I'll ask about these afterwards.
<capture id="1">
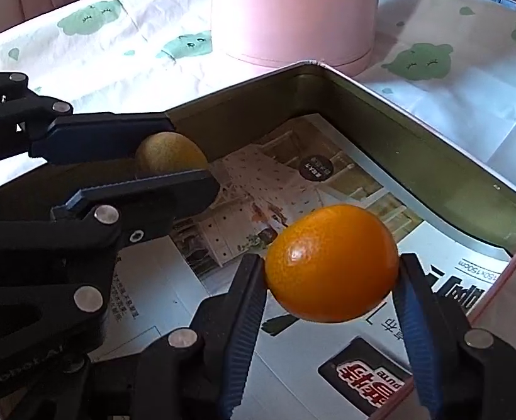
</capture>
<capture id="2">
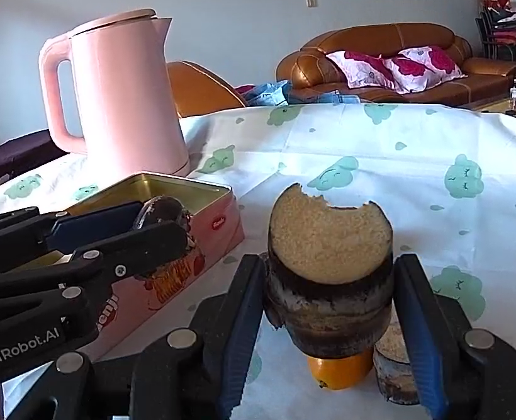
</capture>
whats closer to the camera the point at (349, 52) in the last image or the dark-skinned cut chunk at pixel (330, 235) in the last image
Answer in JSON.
{"value": "dark-skinned cut chunk at pixel (330, 235) in the last image"}
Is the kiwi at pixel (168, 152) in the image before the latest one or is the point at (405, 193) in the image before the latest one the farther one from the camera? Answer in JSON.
{"value": "point at (405, 193) in the image before the latest one"}
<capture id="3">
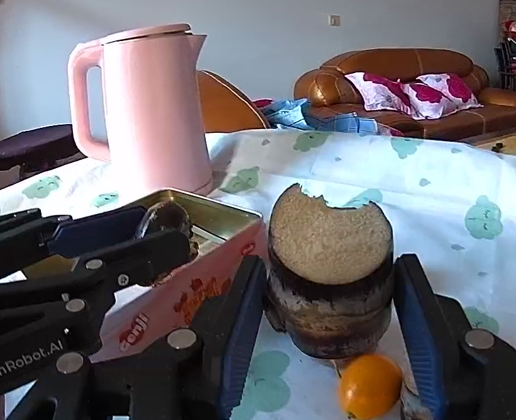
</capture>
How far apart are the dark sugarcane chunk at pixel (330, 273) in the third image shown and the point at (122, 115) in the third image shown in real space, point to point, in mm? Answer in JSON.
{"value_mm": 424}
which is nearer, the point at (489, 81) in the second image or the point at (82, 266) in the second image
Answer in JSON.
{"value": "point at (82, 266) in the second image"}
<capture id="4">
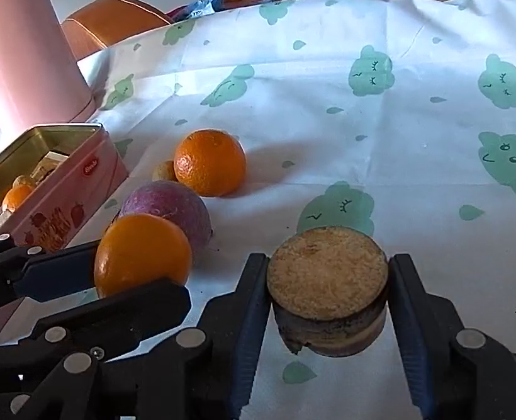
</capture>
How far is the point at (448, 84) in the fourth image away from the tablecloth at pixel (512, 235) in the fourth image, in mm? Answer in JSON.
{"value_mm": 178}
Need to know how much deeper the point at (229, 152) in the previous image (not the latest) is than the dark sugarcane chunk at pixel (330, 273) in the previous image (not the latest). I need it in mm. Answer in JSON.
{"value_mm": 480}
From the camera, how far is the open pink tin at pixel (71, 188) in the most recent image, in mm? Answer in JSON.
{"value_mm": 266}
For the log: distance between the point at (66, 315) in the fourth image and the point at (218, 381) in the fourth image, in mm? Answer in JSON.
{"value_mm": 59}
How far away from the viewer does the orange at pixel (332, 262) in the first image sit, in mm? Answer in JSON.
{"value_mm": 101}
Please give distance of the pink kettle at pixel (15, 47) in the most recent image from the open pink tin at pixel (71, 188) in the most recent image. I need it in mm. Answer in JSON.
{"value_mm": 239}
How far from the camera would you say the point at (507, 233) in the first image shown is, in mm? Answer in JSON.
{"value_mm": 142}
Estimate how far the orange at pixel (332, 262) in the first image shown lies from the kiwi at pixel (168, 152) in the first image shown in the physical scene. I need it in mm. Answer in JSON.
{"value_mm": 71}
